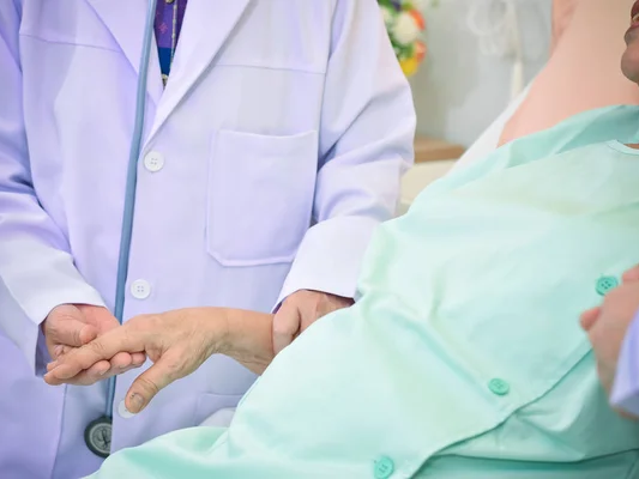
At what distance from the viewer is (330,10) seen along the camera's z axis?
4.04 feet

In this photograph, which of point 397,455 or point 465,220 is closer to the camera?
point 397,455

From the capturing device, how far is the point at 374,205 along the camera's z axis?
4.05ft

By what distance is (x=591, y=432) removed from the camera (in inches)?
33.9

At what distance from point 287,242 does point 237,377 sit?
9.1 inches

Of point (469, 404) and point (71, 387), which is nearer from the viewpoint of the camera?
point (469, 404)

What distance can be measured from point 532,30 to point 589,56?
0.54 m

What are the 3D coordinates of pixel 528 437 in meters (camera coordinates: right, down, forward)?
(0.23, 0.22, 0.89)

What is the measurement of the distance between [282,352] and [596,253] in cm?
40

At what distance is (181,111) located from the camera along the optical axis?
1176mm

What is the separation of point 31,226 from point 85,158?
128 mm

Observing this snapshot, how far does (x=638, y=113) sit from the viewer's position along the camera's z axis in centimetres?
119

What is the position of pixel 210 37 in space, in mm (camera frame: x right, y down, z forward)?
(-158, -293, 1167)

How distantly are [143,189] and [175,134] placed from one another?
94 mm

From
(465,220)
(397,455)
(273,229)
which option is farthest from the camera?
(273,229)

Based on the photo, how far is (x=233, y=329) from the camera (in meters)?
1.11

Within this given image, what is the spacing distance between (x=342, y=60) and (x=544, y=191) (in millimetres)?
386

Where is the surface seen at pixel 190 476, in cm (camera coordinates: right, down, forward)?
(-15, 27, 93)

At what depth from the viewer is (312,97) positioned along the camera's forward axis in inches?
48.8

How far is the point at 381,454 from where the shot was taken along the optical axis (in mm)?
889

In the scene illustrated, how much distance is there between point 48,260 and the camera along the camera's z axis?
115 cm

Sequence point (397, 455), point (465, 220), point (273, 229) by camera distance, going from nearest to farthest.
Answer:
point (397, 455) < point (465, 220) < point (273, 229)

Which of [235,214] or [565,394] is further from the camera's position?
[235,214]
